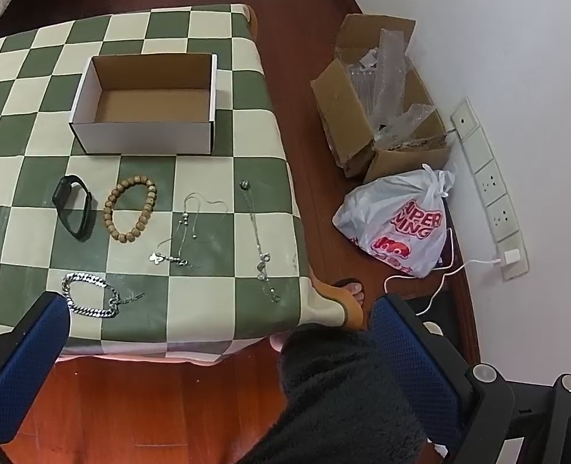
Between the empty box near x=147, y=139 and the spot at pixel x=398, y=289, how much farther out is the latter? Round it.
~0.51 meters
I want to know how far the empty box near x=147, y=139 is from the spot at pixel x=446, y=15. Round it.
~0.84 meters
Can you estimate how far the spot at pixel x=208, y=409 is from the spot at pixel x=247, y=373? Round it.
~0.12 meters
Please report the distance between the lens and the spot at pixel x=208, y=409. Round it.
~0.74 meters
Which one is more in the foreground, the spot at pixel x=362, y=93 or the spot at pixel x=247, y=373?
the spot at pixel x=247, y=373
